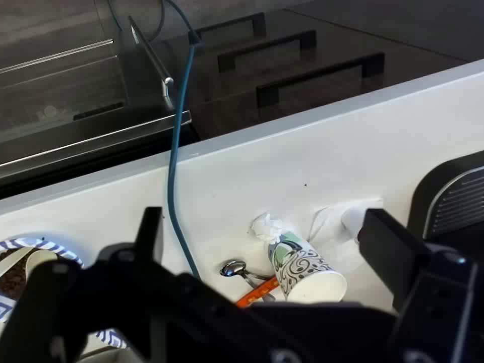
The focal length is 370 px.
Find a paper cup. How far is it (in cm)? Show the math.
Pixel: (311, 283)
Edge pixels: (284, 295), (321, 256)
Size in pixels = √((321 - 284)² + (295 - 256)²) = 54 px
Physical size ≈ 7.3 cm
Distance = focal length · physical size / size in pixels = 370 · 7.3 / 54 = 50.0 cm
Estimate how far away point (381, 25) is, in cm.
85.1
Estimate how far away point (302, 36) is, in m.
0.786
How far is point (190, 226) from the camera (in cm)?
53.2
